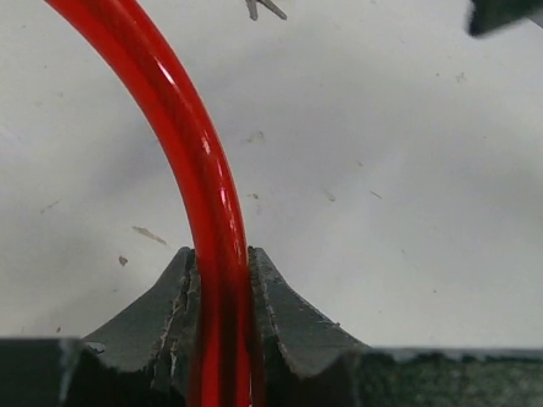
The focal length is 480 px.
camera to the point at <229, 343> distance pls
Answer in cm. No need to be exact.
12 centimetres.
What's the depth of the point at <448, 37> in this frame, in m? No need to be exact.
0.42 metres.
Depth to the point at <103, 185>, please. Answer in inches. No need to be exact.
8 inches.
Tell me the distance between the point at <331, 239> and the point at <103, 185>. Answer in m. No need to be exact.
0.11 metres.
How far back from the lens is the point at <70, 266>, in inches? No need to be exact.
7 inches.
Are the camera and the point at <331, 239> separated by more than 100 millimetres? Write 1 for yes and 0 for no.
1
